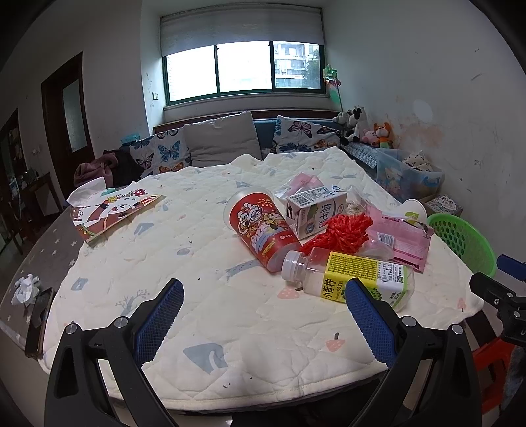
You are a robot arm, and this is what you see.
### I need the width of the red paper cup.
65mm

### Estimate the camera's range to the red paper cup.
283mm

